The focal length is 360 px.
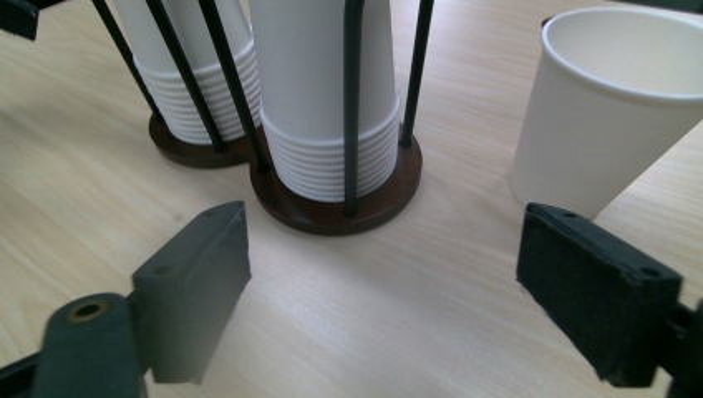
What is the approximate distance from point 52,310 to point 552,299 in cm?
22.1

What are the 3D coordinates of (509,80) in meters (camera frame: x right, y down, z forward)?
(0.131, -0.098, 0.297)

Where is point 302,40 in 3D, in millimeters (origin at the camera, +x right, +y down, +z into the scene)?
(-19, -62, 140)

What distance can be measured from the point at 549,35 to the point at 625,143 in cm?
5.9

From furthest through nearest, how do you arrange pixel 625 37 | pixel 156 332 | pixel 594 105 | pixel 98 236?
pixel 98 236 → pixel 625 37 → pixel 594 105 → pixel 156 332

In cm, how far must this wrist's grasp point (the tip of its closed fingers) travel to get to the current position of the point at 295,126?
7.8

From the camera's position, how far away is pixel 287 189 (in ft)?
0.69

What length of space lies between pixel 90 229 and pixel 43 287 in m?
0.04

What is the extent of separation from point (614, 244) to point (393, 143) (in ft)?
0.46

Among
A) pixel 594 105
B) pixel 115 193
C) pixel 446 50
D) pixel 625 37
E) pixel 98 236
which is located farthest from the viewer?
pixel 446 50

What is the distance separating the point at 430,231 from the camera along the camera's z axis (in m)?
0.20

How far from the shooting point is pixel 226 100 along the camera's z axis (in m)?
0.22

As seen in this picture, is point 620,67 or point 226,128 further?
point 226,128

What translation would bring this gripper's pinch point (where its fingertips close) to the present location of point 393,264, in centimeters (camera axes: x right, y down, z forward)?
(1.4, 2.8, 7.7)

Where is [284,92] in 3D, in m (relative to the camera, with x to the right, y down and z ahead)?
(-0.030, -0.048, 0.161)

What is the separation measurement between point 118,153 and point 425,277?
230mm

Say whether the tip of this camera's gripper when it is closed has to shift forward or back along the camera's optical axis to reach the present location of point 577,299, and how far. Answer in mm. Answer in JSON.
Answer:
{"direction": "back", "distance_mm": 38}

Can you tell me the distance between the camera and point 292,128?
0.562 ft

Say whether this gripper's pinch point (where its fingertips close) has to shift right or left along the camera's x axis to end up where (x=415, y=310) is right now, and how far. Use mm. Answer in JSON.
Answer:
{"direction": "right", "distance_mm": 22}

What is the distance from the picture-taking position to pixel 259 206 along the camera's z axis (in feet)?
0.72

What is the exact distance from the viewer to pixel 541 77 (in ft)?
0.54

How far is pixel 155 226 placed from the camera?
0.696 ft

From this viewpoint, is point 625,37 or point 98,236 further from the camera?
point 98,236

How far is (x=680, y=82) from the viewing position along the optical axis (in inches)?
6.54

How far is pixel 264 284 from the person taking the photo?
185 mm

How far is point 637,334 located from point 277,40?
5.68 inches
